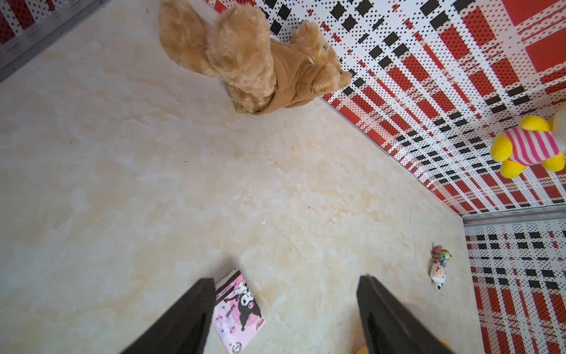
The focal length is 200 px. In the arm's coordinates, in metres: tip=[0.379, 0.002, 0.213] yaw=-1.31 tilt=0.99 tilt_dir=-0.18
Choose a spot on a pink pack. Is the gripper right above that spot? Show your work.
Pink pack: at (238, 321)
Going straight down, the gripper lands at: (198, 271)
Offset right in the image ≈ 0.047 m
Offset up in the image ≈ -0.051 m
Image right, in the arm's axes = (cos(yaw), sin(yaw)) = (cos(-1.31), sin(-1.31)) = (0.258, -0.966)
Image up, in the arm's axes = (-sin(yaw), cos(yaw)) = (0.966, 0.258)
Move = offset right × image right + offset up × image up = 0.047 × (0.258, -0.966) + (-0.051) × (0.966, 0.258) = (-0.037, -0.059) m
New position = tip + move = (0.379, 0.002) + (-0.037, -0.059) = (0.342, -0.057) m
Distance to move = √((-0.037)² + (-0.059)²) = 0.070 m
Lined up (within 0.02 m)? 0.070 ≥ 0.02, so no
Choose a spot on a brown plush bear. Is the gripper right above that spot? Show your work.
Brown plush bear: at (276, 75)
Going straight down, the gripper lands at: (198, 271)
Offset right in the image ≈ 0.046 m
Offset up in the image ≈ 0.238 m
Image right, in the arm's axes = (cos(yaw), sin(yaw)) = (cos(-1.31), sin(-1.31)) = (0.258, -0.966)
Image up, in the arm's axes = (-sin(yaw), cos(yaw)) = (0.966, 0.258)
Move = offset right × image right + offset up × image up = 0.046 × (0.258, -0.966) + 0.238 × (0.966, 0.258) = (0.242, 0.017) m
New position = tip + move = (0.379, 0.002) + (0.242, 0.017) = (0.621, 0.019) m
Distance to move = √(0.242² + 0.017²) = 0.243 m
Lined up (within 0.02 m)? 0.243 ≥ 0.02, so no
